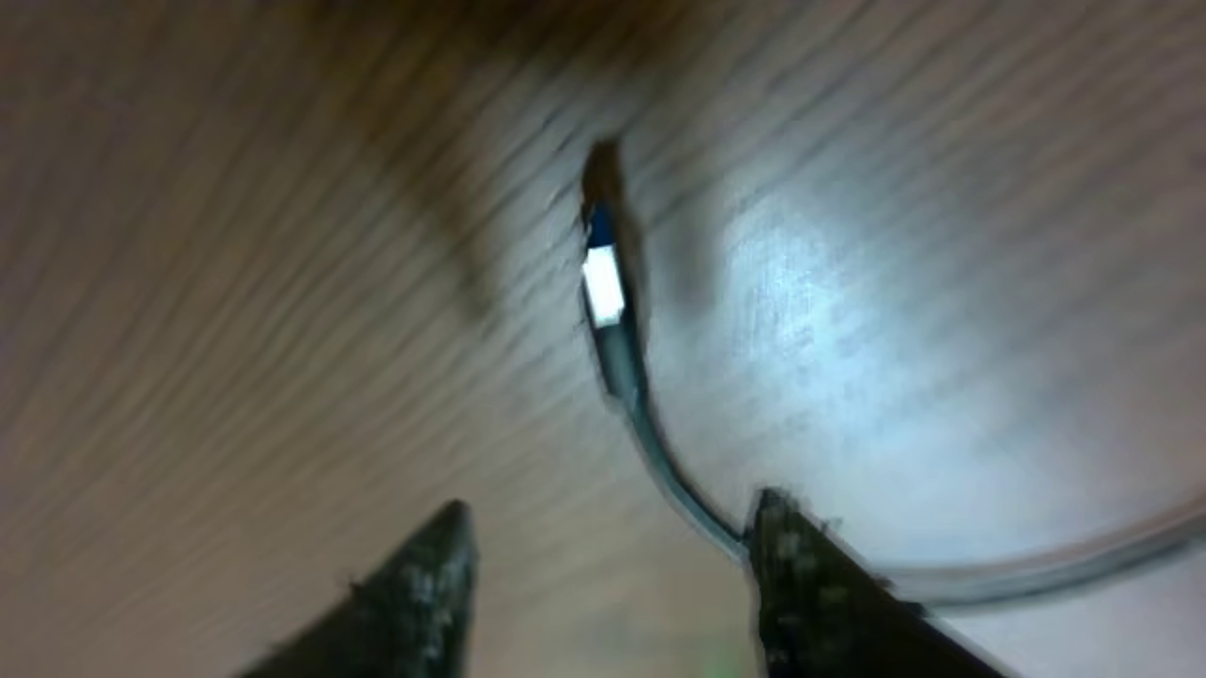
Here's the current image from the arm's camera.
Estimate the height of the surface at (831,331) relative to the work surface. 0.0cm
